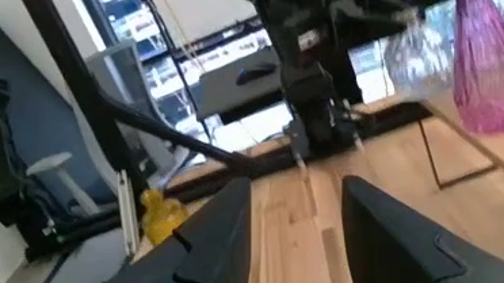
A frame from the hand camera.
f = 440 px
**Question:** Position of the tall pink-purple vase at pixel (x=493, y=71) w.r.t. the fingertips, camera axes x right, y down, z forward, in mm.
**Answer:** (181, -59, 247)

